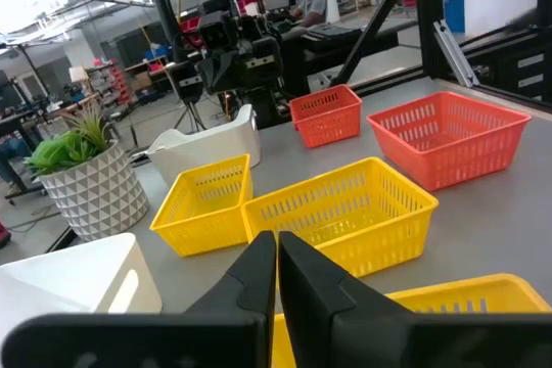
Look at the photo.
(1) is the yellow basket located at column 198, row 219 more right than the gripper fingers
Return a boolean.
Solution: False
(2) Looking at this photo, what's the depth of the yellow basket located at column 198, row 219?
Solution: From where the picture was taken, the yellow basket located at column 198, row 219 is about 406 mm away.
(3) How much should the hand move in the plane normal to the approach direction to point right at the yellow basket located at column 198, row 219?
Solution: The sideways and vertical offset from the gripper's axis to the yellow basket located at column 198, row 219 is 69 mm to the left and 120 mm down.
